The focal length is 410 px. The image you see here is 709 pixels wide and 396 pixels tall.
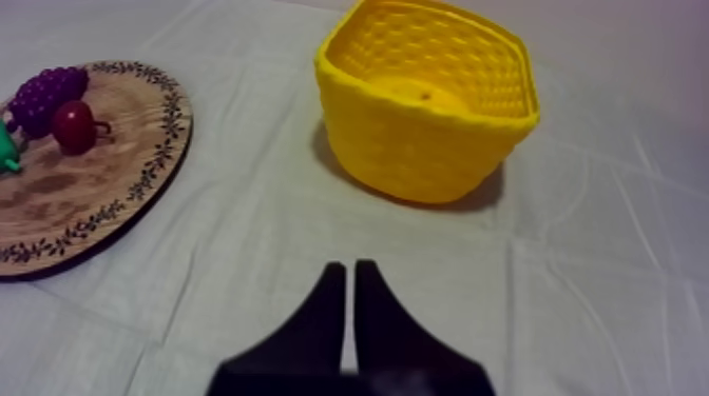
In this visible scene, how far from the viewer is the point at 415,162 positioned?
0.307 meters

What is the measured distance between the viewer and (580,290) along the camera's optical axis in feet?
1.050

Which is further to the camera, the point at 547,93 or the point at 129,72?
the point at 547,93

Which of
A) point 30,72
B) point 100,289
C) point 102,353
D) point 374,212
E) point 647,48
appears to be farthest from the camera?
point 647,48

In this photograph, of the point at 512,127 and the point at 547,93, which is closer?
the point at 512,127

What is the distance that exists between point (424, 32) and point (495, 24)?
0.266 ft

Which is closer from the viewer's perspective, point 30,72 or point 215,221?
point 215,221

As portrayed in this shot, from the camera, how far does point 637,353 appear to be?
28.2 centimetres

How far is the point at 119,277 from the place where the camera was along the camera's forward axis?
10.26 inches

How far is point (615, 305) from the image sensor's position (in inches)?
12.34

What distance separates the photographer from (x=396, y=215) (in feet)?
1.124

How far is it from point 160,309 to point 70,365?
82 mm

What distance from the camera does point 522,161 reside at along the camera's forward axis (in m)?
0.420

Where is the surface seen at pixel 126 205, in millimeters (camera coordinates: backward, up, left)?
(-289, -5, 193)

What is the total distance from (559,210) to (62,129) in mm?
493

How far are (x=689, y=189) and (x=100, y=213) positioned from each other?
2.323 feet

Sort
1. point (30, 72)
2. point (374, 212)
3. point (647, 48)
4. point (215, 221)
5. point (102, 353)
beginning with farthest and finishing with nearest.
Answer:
point (647, 48), point (30, 72), point (374, 212), point (215, 221), point (102, 353)

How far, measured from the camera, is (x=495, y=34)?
408 mm

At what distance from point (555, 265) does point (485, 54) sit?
0.797 feet

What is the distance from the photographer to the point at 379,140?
0.301 metres

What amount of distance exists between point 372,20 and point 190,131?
221 millimetres

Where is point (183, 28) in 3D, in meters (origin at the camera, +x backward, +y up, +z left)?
(-0.504, 0.243, 0.260)

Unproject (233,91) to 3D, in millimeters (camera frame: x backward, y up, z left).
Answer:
(-423, 119, 146)
